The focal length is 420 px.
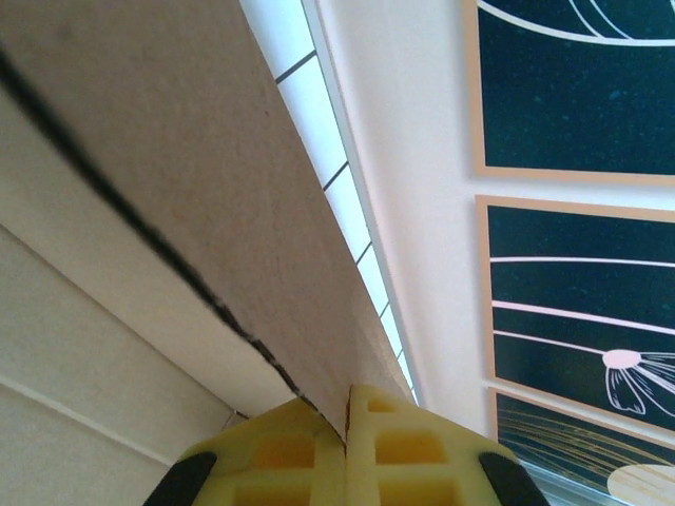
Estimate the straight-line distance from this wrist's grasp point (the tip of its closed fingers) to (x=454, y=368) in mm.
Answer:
574

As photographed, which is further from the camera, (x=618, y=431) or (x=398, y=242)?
(x=618, y=431)

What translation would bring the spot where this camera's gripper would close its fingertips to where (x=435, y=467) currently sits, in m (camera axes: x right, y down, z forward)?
(0.013, -0.003, -0.033)

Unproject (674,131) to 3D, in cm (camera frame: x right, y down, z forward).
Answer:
(22.8, -8.4, 27.8)

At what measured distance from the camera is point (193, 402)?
26.8cm

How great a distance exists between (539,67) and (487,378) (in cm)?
44.4

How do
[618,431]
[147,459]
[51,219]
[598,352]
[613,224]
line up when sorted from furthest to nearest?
[618,431] > [598,352] > [613,224] > [147,459] > [51,219]

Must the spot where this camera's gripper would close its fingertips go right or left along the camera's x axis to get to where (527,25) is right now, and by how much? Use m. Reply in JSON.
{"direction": "right", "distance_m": 0.128}

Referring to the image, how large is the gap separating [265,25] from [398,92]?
12.8 cm

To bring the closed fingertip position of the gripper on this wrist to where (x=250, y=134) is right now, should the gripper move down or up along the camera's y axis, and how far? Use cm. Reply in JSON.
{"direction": "up", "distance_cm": 5.4}

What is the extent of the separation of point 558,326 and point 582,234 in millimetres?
137

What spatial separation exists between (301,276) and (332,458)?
0.100ft

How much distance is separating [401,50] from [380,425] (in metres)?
0.322

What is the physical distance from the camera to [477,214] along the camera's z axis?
0.405m

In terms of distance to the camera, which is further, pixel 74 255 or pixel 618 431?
pixel 618 431

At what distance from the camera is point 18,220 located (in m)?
0.173

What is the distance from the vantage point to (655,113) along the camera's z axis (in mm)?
276

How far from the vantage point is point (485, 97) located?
324mm

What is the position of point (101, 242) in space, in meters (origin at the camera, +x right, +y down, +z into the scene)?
(-0.106, -0.006, 0.187)

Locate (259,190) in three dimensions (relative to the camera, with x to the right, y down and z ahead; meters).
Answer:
(-0.012, -0.011, 0.068)

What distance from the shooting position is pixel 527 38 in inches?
11.11

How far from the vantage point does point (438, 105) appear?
1.136 ft

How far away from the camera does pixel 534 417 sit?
0.615 m

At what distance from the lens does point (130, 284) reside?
0.203m

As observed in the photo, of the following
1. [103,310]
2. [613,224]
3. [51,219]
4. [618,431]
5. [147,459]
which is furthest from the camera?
[618,431]

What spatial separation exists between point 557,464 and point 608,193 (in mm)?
544

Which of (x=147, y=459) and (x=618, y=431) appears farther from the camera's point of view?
(x=618, y=431)
